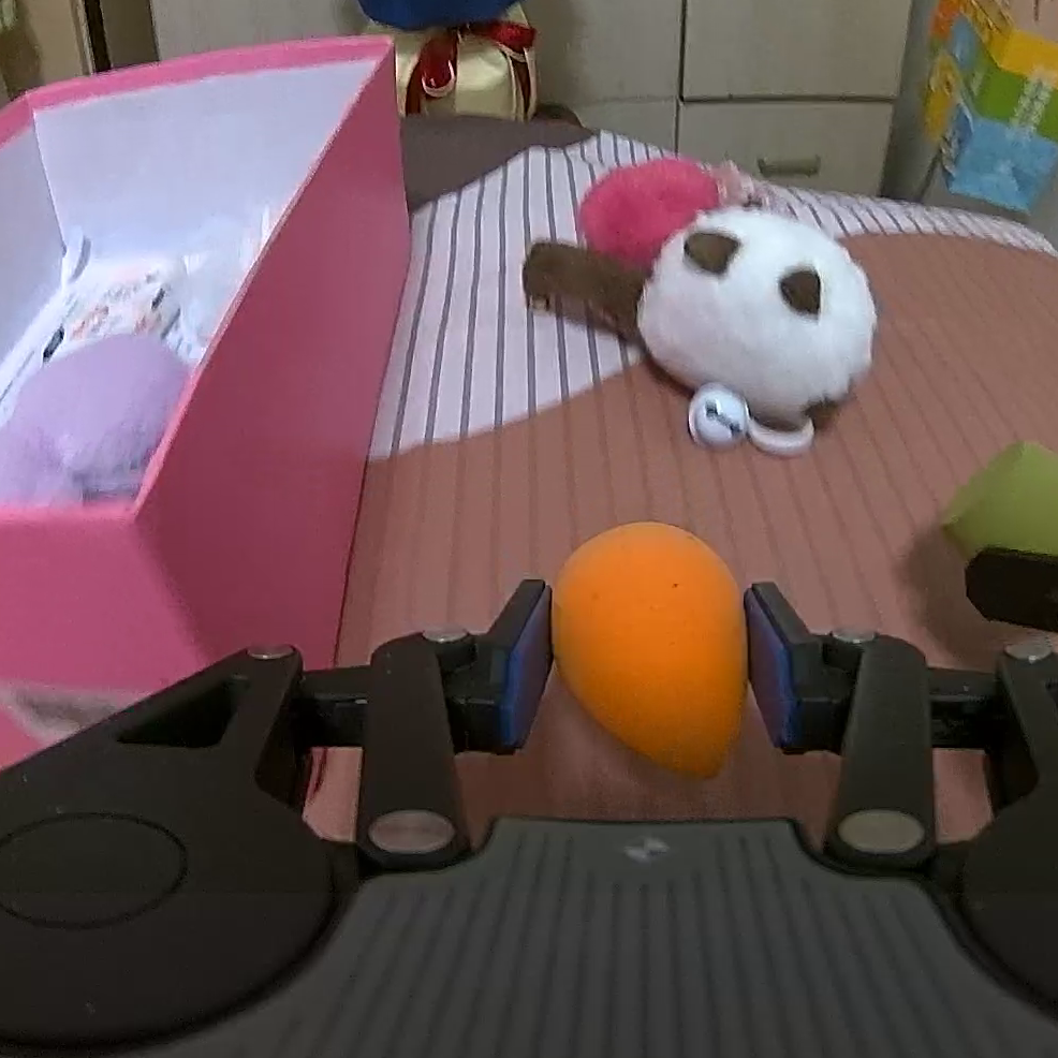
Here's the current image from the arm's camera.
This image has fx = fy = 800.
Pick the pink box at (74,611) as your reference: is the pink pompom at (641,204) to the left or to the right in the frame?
right
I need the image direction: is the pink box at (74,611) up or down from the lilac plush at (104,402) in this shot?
down
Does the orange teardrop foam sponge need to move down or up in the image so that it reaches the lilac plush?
up
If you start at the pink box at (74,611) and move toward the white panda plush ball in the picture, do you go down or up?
up
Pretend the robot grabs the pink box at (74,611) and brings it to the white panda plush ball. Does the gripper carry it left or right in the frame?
right
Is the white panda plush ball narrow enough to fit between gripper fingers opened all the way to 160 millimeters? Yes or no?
Yes
